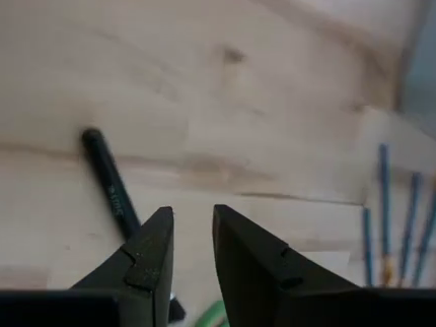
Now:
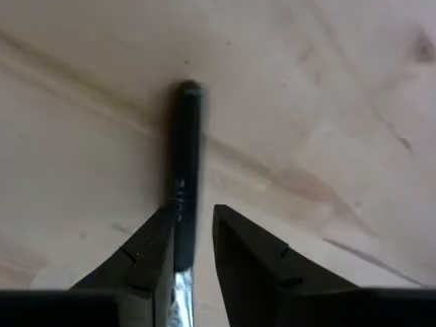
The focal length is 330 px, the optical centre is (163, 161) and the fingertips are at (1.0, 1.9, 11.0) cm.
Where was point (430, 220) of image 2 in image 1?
[308, 154]
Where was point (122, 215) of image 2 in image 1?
[88, 225]
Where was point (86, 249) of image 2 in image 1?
[74, 257]
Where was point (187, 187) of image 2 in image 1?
[117, 191]
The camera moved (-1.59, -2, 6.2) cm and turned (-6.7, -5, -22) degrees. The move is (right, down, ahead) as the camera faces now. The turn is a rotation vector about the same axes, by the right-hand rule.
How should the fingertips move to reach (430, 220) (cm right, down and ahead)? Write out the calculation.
Same point in image 1: (308, 154)
Lens distortion: small
With the camera's turn undone = (308, 154) rotated by (6.7, 5, 22) degrees = (342, 178)
Parallax in x = 342 - 430 = -88 px
Pixels from centre = 342 - 163 = 179 px
Depth = (focal length * move right - pixels from centre * move ahead) / parallax = (330 * (-1.59) - 179 * 6.2) / (-88) = (-524.7 - 1109.8) / (-88) = -1634.5 / (-88) = 18.6 cm
Right of the camera ~ 15.3 cm
Down from the camera ~ 3.4 cm
Offset = (right, down, depth) - fingertips = (15.3, 3.4, 18.6) - (1.0, 1.9, 11.0) = (14.3, 1.5, 7.6) cm
Would closing now pinch that exact spot? no
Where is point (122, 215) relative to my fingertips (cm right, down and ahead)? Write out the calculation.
Same point in image 1: (88, 225)
Lens distortion: small
With the camera's turn undone = (88, 225) rotated by (6.7, 5, 22) degrees = (107, 160)
Parallax in y = 160 - 215 = -55 px
Pixels from centre = 160 - 161 = -1 px
Depth = (focal length * move down - pixels from centre * move ahead) / parallax = (330 * (-2) - (-1) * 6.2) / (-55) = (-660 - (-6.2)) / (-55) = -653.8 / (-55) = 11.9 cm
Right of the camera = (x - centre x) * depth / focal length = (122 - 163) * 11.9 / 330 = -1.5 cm
Down from the camera = (y - centre y) * depth / focal length = (215 - 161) * 11.9 / 330 = 1.9 cm
Offset = (right, down, depth) - fingertips = (-1.5, 1.9, 11.9) - (1.0, 1.9, 11.0) = (-2.5, 0.0, 0.9) cm
Would closing now pinch that exact spot? maybe
